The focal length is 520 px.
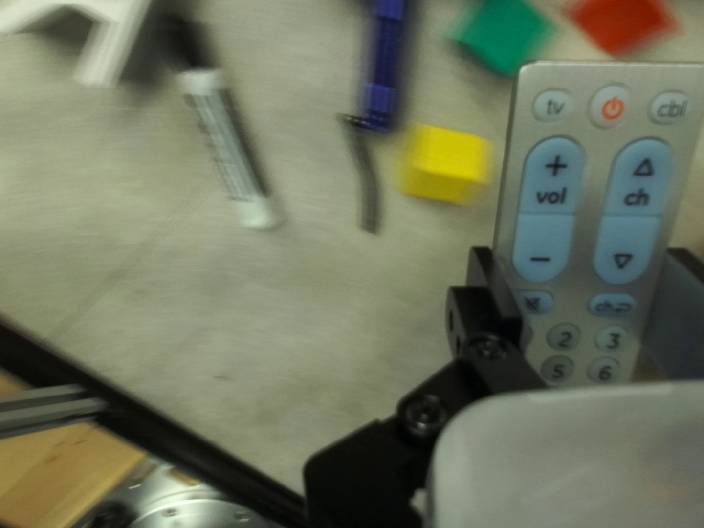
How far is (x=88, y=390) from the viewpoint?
0.35m

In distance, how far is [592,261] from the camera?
14.7 cm

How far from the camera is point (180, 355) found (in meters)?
0.36

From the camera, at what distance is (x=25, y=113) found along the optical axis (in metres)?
0.28

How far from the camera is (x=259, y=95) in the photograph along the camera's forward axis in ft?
0.97

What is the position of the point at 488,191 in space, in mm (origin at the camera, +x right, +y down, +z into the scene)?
(90, -47, 342)

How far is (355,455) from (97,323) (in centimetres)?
29.8

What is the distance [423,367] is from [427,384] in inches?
11.76

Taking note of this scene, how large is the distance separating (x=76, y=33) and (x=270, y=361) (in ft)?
0.76

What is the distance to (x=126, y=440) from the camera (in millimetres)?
367

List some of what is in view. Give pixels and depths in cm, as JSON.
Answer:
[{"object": "silver remote control", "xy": [600, 210], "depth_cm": 14.1}, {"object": "yellow block", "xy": [446, 165], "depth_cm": 29.0}]

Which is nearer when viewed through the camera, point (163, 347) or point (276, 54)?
point (276, 54)

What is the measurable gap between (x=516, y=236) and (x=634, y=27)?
211 millimetres

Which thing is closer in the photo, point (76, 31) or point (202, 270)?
point (76, 31)

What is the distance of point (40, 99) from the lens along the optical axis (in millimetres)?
281

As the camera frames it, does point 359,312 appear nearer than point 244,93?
No

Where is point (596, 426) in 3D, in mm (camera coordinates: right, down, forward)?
(35, 23, 74)

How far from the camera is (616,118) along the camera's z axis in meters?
0.13
